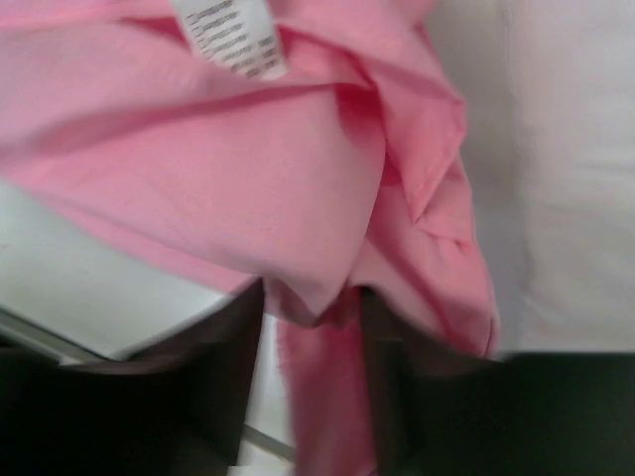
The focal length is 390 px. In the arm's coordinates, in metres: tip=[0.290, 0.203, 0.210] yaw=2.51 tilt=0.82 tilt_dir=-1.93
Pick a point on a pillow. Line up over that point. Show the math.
Pillow: pixel (575, 178)
Where the gripper would land: (384, 238)
Offset right in the picture ≈ 0.147 m
Offset up in the picture ≈ 0.050 m
Picture right, in the arm's axes = (cos(yaw), sin(yaw)) = (cos(2.51), sin(2.51)) = (-0.807, 0.590)
Picture up, in the arm's axes = (-sin(yaw), cos(yaw)) = (-0.590, -0.807)
Move = offset right × picture right + offset up × picture up = 0.147 × (-0.807, 0.590) + 0.050 × (-0.590, -0.807) = (-0.148, 0.046) m
New position = tip + move = (0.290, 0.203) + (-0.148, 0.046) = (0.142, 0.249) m
Length of the move = √((-0.148)² + 0.046²) = 0.155 m
Lined up to begin with (within 0.02 m)? 0.155 ≥ 0.02, so no
